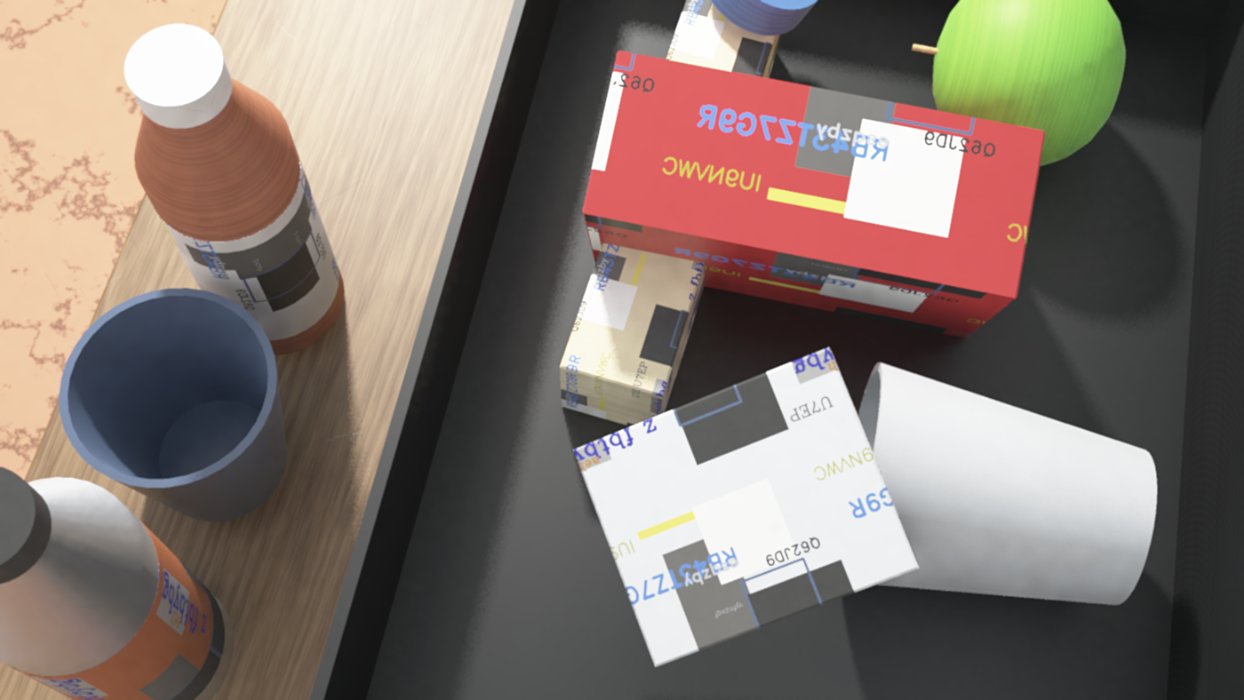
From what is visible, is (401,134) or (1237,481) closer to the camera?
(1237,481)

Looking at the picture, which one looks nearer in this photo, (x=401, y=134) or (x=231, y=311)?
(x=231, y=311)

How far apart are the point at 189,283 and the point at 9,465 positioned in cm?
71.9

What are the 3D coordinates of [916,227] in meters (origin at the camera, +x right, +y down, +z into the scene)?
(0.105, -0.044, 0.519)

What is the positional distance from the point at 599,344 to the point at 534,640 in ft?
0.37

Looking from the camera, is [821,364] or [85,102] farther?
[85,102]

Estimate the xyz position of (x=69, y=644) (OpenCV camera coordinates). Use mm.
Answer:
(-160, 85, 421)

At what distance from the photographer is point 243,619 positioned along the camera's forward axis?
0.55 metres

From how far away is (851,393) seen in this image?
589 millimetres

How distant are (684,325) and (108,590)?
9.08 inches

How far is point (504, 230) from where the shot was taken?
61.5 cm

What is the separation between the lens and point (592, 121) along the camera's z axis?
63.7 centimetres

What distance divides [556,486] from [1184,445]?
25.1 cm

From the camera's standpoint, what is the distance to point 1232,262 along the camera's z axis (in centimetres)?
56.8

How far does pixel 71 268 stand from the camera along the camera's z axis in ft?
4.27

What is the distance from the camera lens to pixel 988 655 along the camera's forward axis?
548mm

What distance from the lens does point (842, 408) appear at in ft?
1.53
